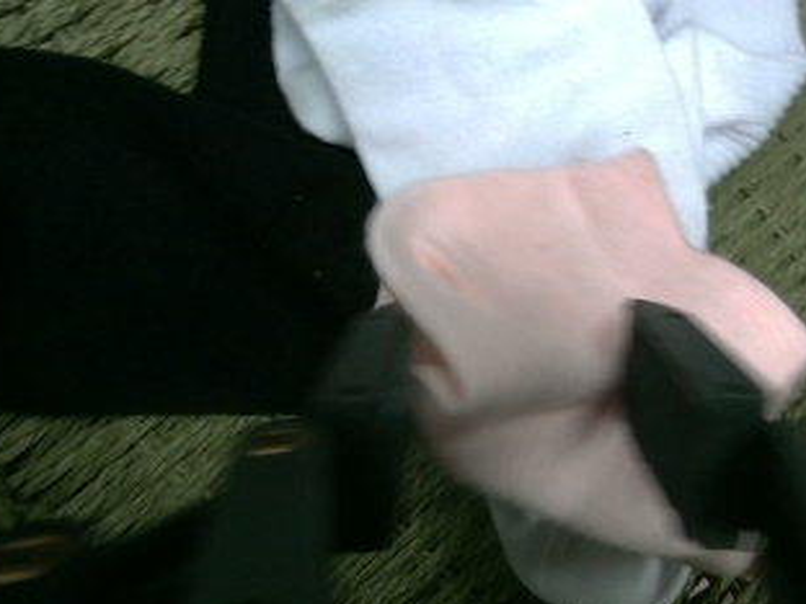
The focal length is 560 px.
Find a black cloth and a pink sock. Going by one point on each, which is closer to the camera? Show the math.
Black cloth: at (151, 280), depth ≈ 12.7 cm
Pink sock: at (515, 251), depth ≈ 10.1 cm
Depths: 10.1 < 12.7
Closer to the camera: pink sock
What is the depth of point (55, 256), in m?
0.124
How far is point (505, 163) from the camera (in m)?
0.133
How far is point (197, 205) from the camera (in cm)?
12.4
